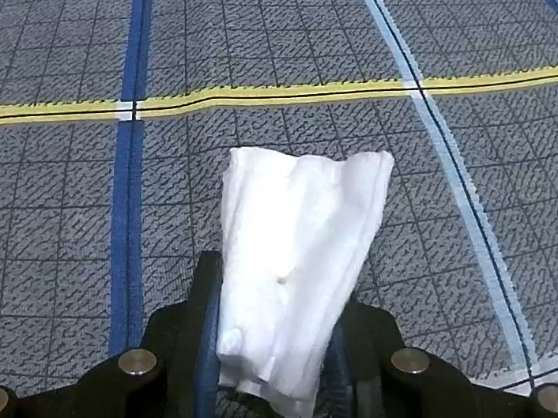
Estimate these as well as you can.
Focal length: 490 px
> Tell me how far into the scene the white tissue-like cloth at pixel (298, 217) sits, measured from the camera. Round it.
Approximately 11 centimeters.
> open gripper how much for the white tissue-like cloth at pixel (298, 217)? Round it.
Approximately 3 centimeters.
